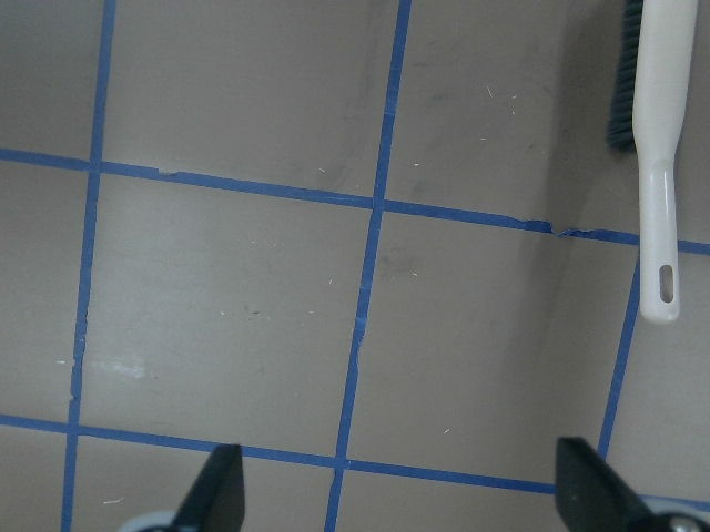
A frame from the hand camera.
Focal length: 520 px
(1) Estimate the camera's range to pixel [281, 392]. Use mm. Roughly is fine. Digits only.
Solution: 466
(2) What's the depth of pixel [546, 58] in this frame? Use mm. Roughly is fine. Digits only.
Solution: 432
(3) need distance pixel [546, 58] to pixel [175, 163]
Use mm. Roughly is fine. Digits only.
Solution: 326
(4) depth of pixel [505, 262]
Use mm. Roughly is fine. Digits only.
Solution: 453
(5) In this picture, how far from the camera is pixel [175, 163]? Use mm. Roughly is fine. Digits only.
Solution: 440
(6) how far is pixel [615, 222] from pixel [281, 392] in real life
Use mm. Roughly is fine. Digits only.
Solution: 332
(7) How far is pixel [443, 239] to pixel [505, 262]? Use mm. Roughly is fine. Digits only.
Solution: 59
